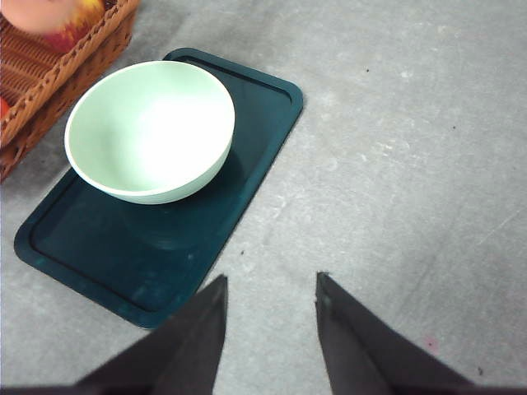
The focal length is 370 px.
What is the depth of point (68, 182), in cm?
34.2
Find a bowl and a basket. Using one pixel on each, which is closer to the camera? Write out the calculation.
Bowl: pixel (149, 136), depth ≈ 35.0 cm
Basket: pixel (43, 80), depth ≈ 30.8 cm
Comparison: 30.8 < 35.0
Closer to the camera: basket
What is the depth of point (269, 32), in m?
0.43
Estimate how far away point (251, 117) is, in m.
0.37
